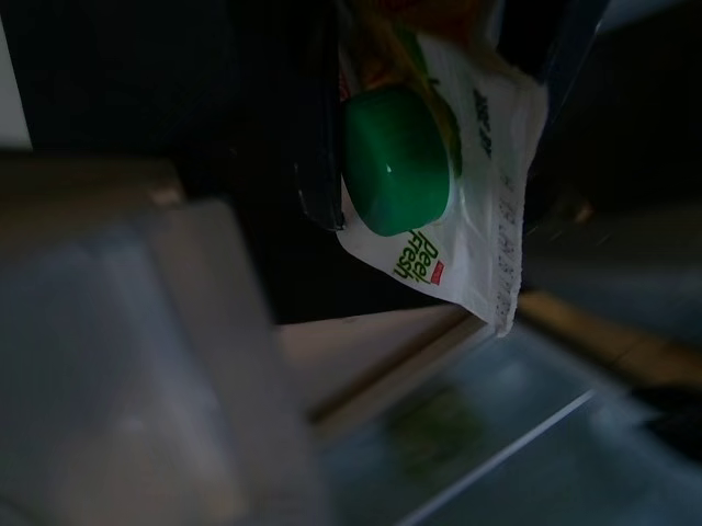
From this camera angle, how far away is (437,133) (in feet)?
0.239

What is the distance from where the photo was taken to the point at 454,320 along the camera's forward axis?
28.66 inches

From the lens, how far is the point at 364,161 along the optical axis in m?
0.077

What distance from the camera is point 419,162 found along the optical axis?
74 mm

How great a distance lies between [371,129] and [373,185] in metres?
0.010

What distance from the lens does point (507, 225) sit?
70 mm

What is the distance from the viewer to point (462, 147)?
7.1 centimetres

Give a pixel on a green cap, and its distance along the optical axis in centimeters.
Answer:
(395, 159), 7.3 centimeters

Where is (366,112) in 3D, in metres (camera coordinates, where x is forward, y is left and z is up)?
(0.072, -0.002, 0.026)

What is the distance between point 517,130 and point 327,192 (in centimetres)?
3.4

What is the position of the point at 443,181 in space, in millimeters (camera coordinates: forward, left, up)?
(76, -16, 15)

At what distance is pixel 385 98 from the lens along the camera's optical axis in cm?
7.3

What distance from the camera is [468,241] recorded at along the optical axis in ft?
0.275

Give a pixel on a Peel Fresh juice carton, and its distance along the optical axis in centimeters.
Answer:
(461, 186), 7.6 centimeters

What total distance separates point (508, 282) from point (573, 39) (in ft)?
0.130
